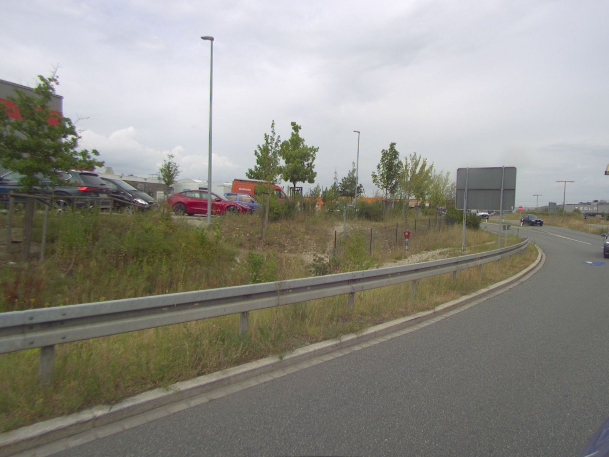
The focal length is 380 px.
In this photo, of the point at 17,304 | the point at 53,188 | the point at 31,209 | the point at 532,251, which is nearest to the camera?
the point at 17,304

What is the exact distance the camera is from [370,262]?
1216cm

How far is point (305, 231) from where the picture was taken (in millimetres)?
17903

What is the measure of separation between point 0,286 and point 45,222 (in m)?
1.88

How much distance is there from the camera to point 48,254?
1060 cm

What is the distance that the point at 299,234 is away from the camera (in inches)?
685

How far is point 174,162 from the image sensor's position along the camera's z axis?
3554 cm

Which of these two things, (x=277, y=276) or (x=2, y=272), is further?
(x=277, y=276)

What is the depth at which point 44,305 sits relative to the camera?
28.8 ft

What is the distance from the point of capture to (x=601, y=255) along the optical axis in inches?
672

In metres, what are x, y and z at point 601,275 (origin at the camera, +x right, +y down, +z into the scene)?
(8.73, 1.34, 10.75)

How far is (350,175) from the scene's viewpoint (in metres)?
41.2

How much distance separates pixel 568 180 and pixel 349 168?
40.7m

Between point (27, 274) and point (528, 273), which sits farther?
point (528, 273)

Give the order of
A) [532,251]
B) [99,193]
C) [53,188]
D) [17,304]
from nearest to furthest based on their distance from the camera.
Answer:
[17,304], [53,188], [99,193], [532,251]

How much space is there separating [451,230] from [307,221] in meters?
11.7

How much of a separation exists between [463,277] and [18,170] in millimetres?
10882

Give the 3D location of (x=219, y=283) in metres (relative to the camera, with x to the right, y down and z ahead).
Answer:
(-2.80, 1.74, 12.61)

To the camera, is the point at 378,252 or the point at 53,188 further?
the point at 378,252

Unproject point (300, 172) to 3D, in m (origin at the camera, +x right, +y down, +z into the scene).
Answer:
(-0.23, -2.87, 20.23)

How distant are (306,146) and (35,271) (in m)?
14.0

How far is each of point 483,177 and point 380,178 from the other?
554 inches

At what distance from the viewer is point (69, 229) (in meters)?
10.8
